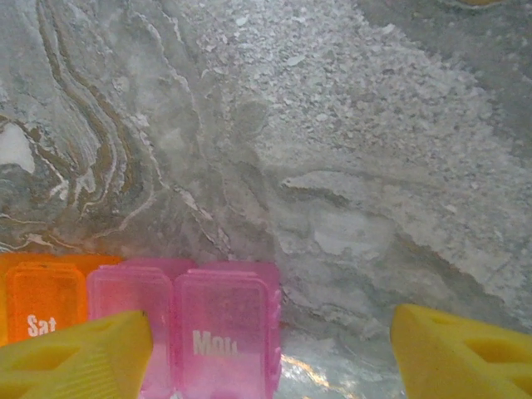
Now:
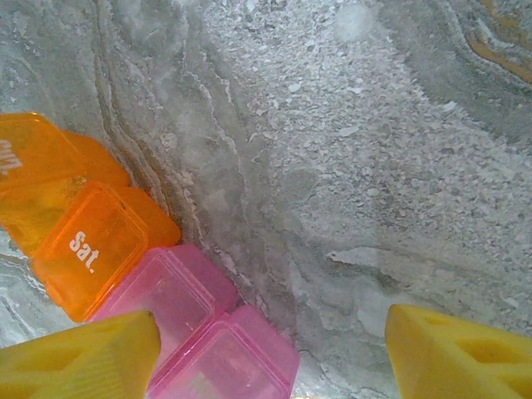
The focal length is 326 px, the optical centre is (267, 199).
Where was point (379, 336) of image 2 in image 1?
[336, 254]
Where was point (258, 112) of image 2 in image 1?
[208, 48]
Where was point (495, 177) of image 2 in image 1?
[432, 93]
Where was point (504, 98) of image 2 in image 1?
[437, 17]
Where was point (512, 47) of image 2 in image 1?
out of view
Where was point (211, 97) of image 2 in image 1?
[160, 37]
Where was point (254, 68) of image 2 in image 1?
[201, 4]
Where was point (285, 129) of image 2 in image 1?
[235, 63]
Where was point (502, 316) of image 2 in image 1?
[443, 222]
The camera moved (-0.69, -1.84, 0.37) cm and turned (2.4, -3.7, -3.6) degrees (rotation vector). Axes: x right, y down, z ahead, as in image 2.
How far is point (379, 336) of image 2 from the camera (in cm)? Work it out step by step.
Same point in image 1: (336, 254)
Lens distortion: small
With the camera's turn undone = (336, 254) rotated by (-2.4, 3.7, 3.6) degrees = (355, 274)
Shift in y = 274 - 336 = -62 px
Pixels from centre = 274 - 199 = 75 px
Depth = (focal length * move down - pixels from centre * move ahead) / shift = (326 * (-1.84) - 75 * 0.37) / (-62) = (-599.84 - 27.75) / (-62) = -627.59 / (-62) = 10.1 cm
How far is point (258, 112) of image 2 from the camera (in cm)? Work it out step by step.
Same point in image 1: (208, 48)
Lens distortion: small
With the camera's turn undone = (208, 48) rotated by (-2.4, 3.7, 3.6) degrees = (239, 63)
Shift in y = 63 - 112 = -49 px
Pixels from centre = 63 - 199 = -136 px
Depth = (focal length * move down - pixels from centre * move ahead) / shift = (326 * (-1.84) - (-136) * 0.37) / (-49) = (-599.84 - (-50.32)) / (-49) = -549.52 / (-49) = 11.2 cm
